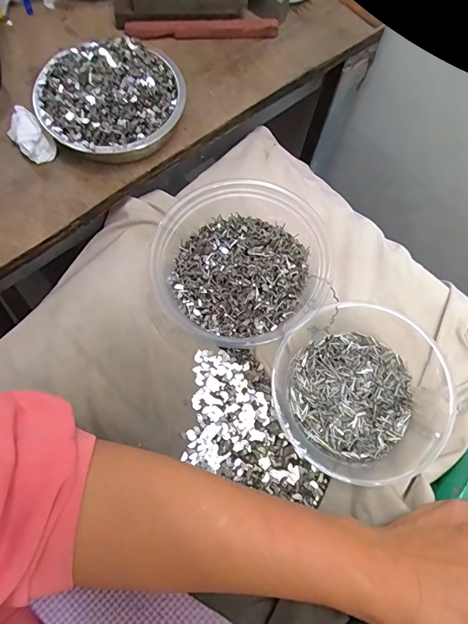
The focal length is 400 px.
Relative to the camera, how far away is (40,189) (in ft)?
1.05

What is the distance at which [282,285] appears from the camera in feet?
1.02

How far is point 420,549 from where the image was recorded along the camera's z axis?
0.21 meters

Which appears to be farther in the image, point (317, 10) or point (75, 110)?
point (317, 10)

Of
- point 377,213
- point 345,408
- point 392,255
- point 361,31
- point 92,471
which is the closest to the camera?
point 92,471

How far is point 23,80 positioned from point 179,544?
37.7 cm

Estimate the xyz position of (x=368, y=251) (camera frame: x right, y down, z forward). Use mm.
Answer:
(122, -55, 363)

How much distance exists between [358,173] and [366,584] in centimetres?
52.6

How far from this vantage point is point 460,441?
286mm

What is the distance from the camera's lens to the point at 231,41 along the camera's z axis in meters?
0.39

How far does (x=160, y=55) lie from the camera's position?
1.134ft

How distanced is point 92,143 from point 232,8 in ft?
0.67

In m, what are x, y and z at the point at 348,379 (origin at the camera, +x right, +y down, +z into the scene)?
(0.085, 0.050, 0.296)

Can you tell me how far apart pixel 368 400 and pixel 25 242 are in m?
0.28

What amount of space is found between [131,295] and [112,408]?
0.293ft

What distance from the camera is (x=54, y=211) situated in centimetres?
31.3

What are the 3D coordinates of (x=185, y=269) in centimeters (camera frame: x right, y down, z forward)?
(-3.7, -3.3, 30.9)

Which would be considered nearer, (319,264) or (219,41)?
(319,264)

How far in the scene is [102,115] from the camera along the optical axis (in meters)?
0.31

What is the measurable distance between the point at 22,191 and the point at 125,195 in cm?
7.8

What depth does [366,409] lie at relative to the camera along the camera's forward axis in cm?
28.7

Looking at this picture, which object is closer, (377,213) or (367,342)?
(367,342)

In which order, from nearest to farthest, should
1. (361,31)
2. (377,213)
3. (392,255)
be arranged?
1. (392,255)
2. (361,31)
3. (377,213)
